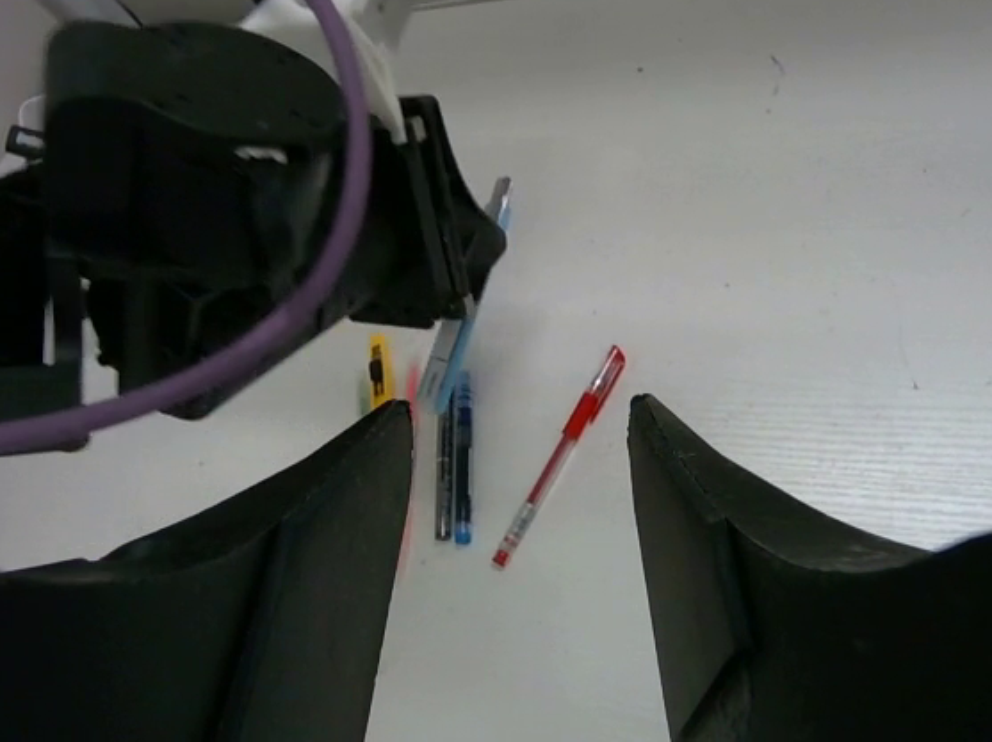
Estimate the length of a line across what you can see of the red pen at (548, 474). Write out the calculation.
Physical size ≈ 14.8 cm
Edges: (494, 564), (622, 352)
Apparent size = √((622 - 494)² + (564 - 352)²) = 248 px
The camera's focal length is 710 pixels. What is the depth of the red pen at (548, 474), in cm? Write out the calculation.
Depth = focal length · physical size / apparent size = 710 · 14.8 / 248 = 42.4 cm
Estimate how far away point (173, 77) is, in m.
0.17
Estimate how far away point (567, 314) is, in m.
0.47
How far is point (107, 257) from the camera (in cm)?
19.0
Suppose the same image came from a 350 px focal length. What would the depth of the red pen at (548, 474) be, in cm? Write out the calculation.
Depth = focal length · physical size / apparent size = 350 · 14.8 / 248 = 20.9 cm
